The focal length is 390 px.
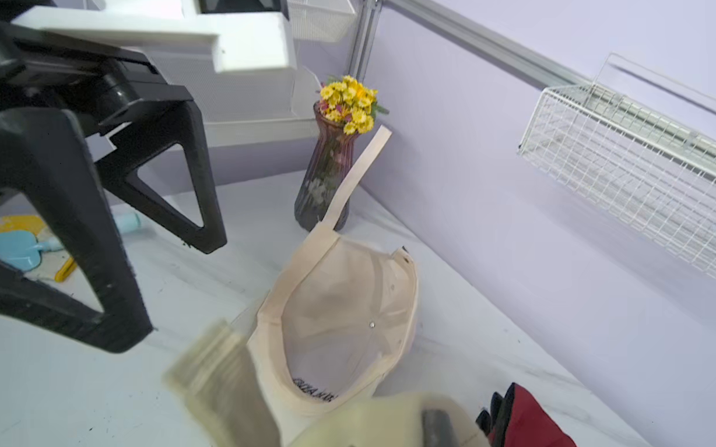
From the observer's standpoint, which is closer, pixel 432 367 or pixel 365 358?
pixel 365 358

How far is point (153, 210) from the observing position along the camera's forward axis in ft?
0.801

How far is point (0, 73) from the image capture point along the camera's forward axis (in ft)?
0.445

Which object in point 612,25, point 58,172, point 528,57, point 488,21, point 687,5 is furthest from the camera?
point 488,21

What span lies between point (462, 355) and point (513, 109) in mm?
386

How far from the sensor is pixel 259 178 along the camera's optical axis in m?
0.853

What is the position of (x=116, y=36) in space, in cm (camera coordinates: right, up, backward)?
(-8.9, 6.6, -16.0)

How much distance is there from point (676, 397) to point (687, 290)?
0.159 meters

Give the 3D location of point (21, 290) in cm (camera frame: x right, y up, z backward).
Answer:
(-10.8, -2.0, -14.6)

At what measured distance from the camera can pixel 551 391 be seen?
589 mm

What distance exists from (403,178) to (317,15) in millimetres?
368

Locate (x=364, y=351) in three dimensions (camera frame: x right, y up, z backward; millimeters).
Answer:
(12, -163, -548)

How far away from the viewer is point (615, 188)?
52.1 cm

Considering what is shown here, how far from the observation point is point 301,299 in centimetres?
54.6

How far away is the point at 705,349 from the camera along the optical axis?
19.02 inches

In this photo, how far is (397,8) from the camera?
30.49 inches

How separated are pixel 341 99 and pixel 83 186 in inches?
20.70

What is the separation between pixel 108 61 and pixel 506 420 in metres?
0.430

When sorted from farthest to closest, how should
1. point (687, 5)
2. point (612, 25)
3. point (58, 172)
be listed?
point (612, 25) > point (687, 5) > point (58, 172)

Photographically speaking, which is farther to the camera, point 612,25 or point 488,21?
point 488,21

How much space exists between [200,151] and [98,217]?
100mm

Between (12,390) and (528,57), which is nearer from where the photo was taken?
(12,390)

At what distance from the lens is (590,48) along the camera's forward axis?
1.674 feet
